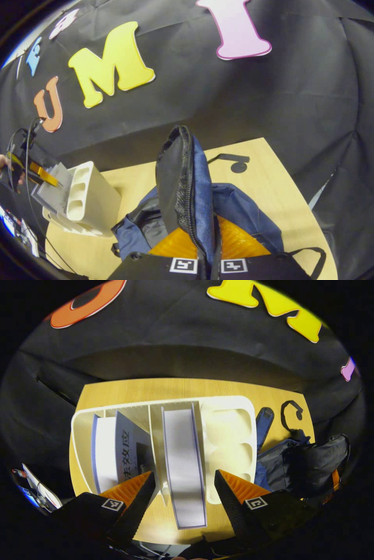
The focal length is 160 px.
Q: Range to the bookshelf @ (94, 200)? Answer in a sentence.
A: From the viewpoint of this photo, the bookshelf @ (94, 200) is 382 millimetres away.
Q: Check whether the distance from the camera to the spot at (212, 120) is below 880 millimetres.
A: yep
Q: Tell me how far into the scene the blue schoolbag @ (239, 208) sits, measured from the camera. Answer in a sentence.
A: In camera coordinates, the blue schoolbag @ (239, 208) has a depth of 317 millimetres.
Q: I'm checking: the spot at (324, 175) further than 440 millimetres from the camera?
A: yep
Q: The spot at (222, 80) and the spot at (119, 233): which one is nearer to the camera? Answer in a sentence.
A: Of the spot at (222, 80) and the spot at (119, 233), nearest the camera position is the spot at (119, 233).
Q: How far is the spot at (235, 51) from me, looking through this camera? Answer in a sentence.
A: In camera coordinates, the spot at (235, 51) has a depth of 417 millimetres.
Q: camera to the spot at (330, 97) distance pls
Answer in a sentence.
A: The spot at (330, 97) lies at roughly 422 millimetres from the camera.
